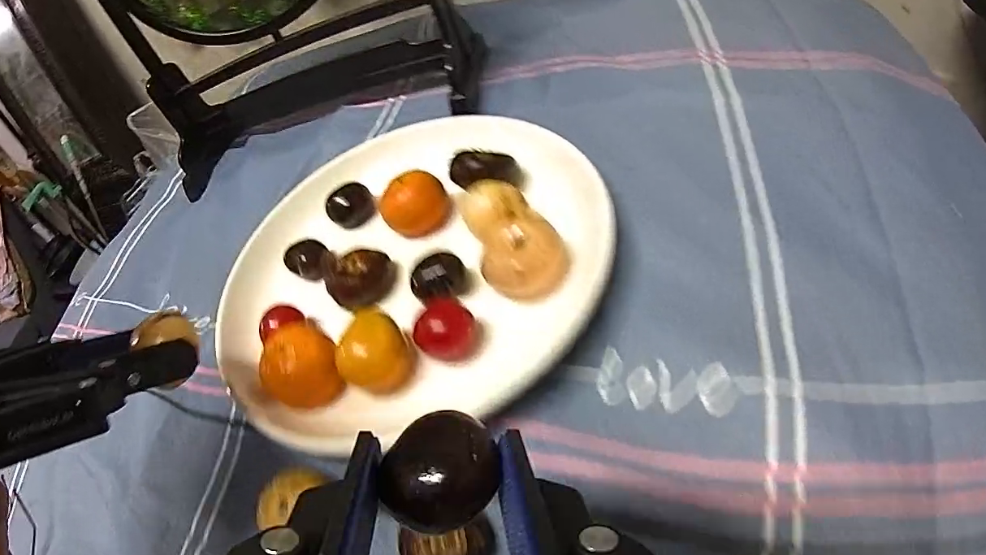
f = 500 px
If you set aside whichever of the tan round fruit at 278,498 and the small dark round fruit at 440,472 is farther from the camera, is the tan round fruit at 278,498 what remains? No
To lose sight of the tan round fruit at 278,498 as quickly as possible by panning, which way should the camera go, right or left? Right
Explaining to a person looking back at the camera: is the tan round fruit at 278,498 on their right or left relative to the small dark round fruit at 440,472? Right
